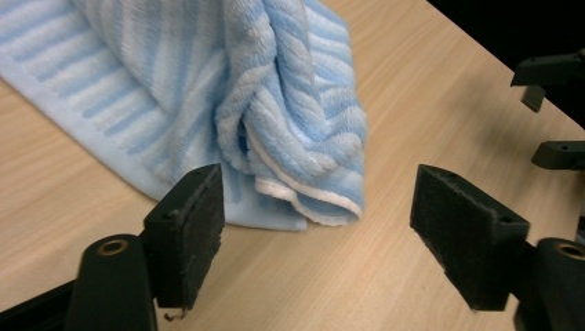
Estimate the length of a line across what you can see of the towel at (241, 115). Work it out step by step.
Physical size ≈ 18.3 cm
Endpoints: (47, 115), (364, 115)
Size in pixels = 364 - 47 = 317 px
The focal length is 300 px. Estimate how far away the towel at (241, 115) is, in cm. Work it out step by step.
Depth = focal length × physical size / size in pixels = 300 × 18.3 / 317 = 17.3 cm
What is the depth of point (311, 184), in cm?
15.8
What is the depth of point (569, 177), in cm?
29.1
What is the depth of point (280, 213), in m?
0.181
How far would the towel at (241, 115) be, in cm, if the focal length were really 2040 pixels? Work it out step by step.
Depth = focal length × physical size / size in pixels = 2040 × 18.3 / 317 = 117.8 cm
